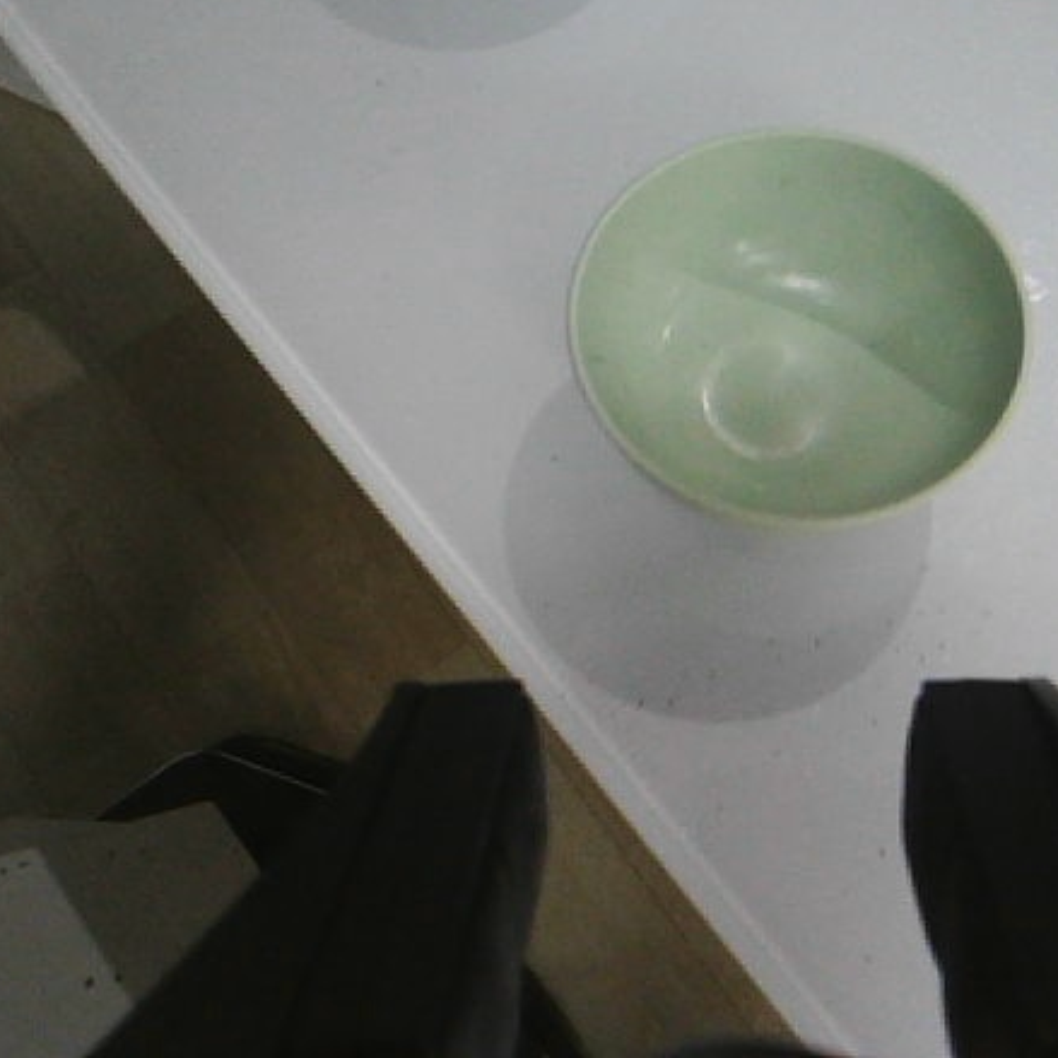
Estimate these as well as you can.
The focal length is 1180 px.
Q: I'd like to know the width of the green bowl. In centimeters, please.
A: 12.9 centimeters
